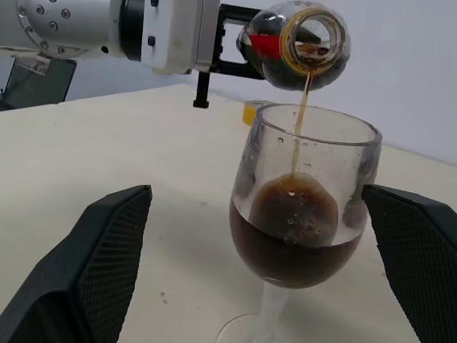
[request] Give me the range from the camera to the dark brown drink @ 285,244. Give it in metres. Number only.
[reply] 0.144
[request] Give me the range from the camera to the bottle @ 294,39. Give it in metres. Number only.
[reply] 0.157
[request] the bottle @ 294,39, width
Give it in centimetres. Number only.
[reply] 5.1
